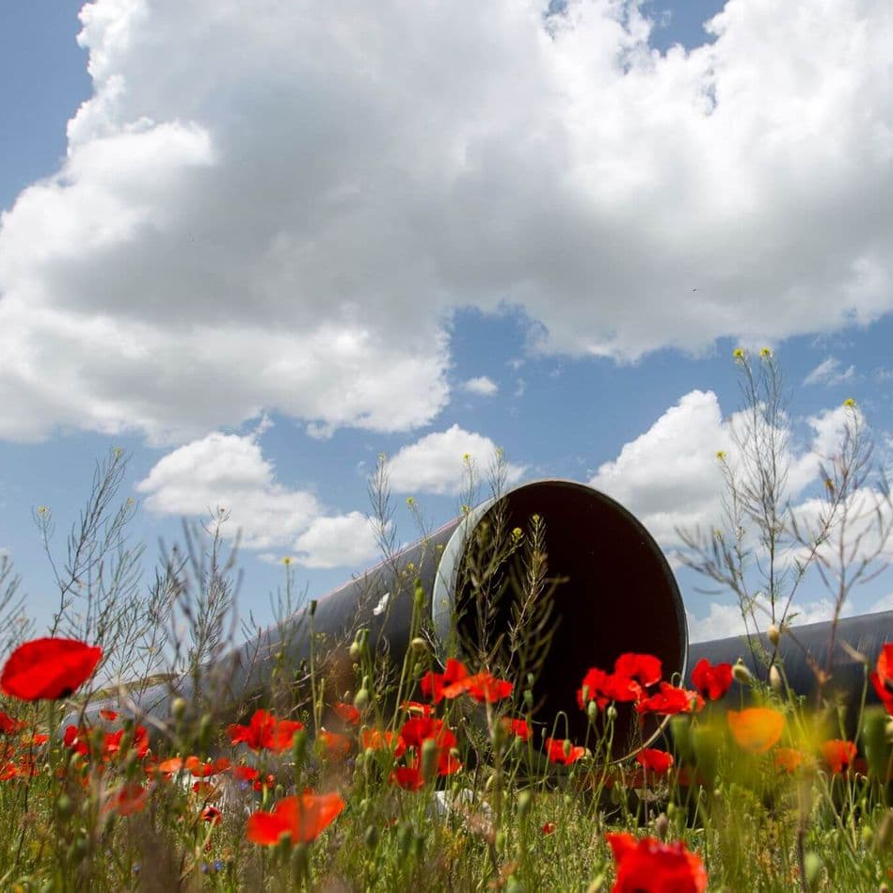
> distance camera the pipe opening
(a) 54.6 feet
(b) 17.4 feet
(c) 9.8 feet
(d) 30.8 feet
(b) 17.4 feet
> camera to the spot at pixel 639,615 distance pls
(a) 7.6 feet
(b) 16.4 feet
(b) 16.4 feet
> distance the spot at pixel 639,615 and the pipe opening located at 579,599
(a) 1.4 feet
(b) 0.5 feet
(c) 0.8 feet
(d) 0.3 feet
(a) 1.4 feet
